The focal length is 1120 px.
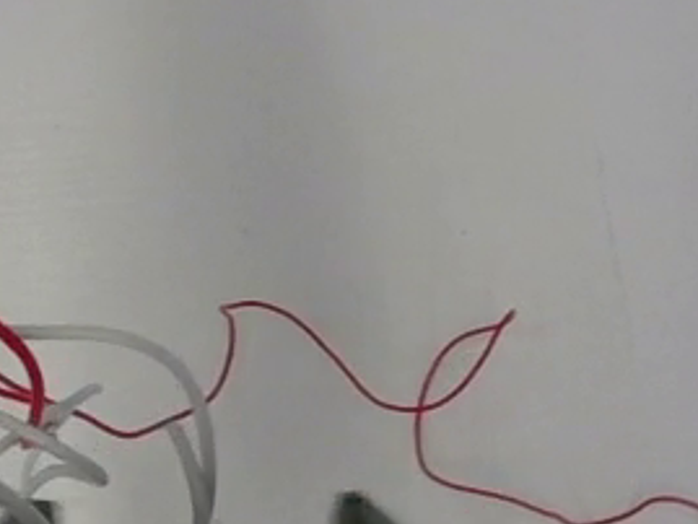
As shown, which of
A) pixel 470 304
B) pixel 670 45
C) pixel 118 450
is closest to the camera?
pixel 118 450

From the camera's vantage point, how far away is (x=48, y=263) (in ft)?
1.35

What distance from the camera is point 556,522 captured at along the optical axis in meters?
0.42

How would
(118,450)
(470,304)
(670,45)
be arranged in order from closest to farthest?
1. (118,450)
2. (470,304)
3. (670,45)

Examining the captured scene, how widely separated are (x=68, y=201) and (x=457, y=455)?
17.4cm

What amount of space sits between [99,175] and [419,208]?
0.12 m

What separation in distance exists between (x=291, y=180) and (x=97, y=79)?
0.09m

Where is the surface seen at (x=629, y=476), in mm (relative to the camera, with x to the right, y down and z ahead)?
(103, 81, 428)

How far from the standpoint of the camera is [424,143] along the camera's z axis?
0.45 metres

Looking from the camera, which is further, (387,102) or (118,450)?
(387,102)

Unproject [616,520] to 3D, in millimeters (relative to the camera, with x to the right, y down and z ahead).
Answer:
(98, 96, 422)

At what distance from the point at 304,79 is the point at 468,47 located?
2.59 inches

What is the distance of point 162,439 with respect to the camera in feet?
1.32

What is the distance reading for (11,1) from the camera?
0.44 meters

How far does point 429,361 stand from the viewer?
42.6 cm

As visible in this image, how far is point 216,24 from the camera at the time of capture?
1.464 ft

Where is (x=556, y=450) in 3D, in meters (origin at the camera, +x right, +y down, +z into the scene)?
(0.076, 0.071, 0.426)

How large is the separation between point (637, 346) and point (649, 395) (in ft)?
0.06

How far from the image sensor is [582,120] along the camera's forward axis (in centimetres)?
46.0

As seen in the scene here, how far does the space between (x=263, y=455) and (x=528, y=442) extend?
0.10 m

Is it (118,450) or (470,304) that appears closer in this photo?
(118,450)

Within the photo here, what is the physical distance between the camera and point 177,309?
416mm
